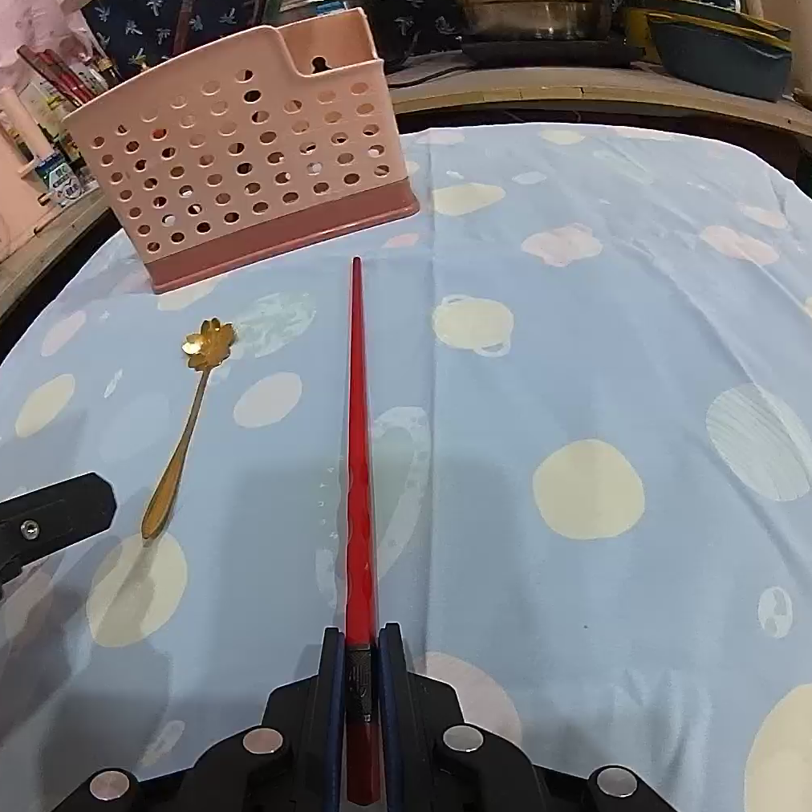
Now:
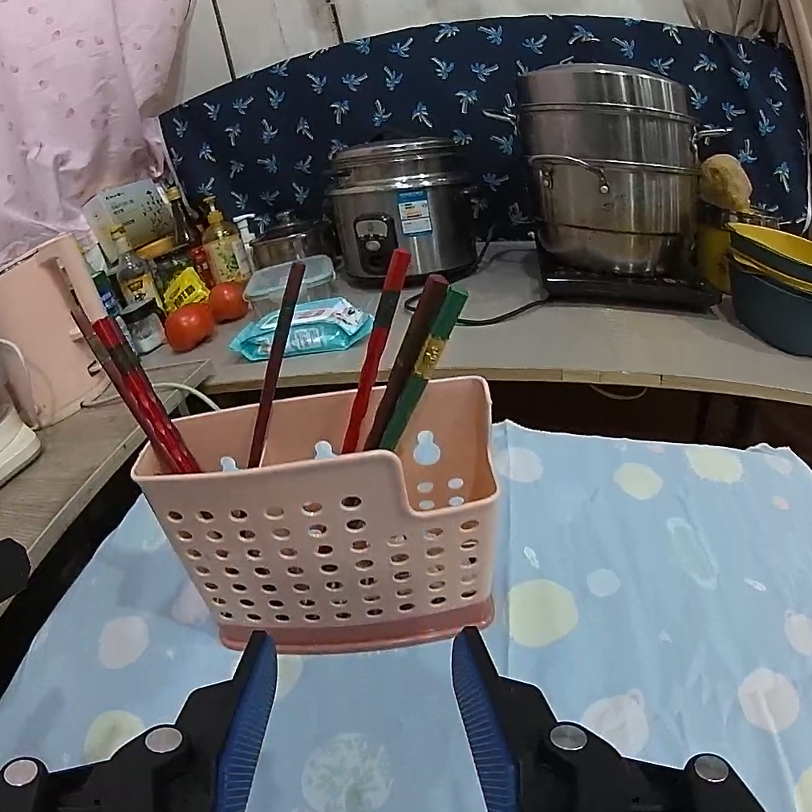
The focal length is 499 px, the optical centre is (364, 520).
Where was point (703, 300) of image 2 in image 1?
[625, 53]
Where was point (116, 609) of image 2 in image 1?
[60, 317]
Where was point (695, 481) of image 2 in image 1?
[620, 137]
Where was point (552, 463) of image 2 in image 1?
[473, 134]
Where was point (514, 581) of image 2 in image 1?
[438, 186]
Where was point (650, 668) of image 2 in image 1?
[590, 214]
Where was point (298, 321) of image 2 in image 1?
hidden
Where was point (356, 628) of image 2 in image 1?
[276, 223]
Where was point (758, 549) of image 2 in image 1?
[695, 170]
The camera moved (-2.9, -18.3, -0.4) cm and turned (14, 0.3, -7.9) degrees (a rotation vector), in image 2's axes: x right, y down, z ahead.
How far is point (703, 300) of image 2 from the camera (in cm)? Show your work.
Match in image 1: (625, 53)
Lens distortion: too large to triangulate
Depth ≈ 54.0 cm
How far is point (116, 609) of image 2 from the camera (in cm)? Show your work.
Match in image 1: (60, 317)
Lens distortion: too large to triangulate
Depth ≈ 36.0 cm
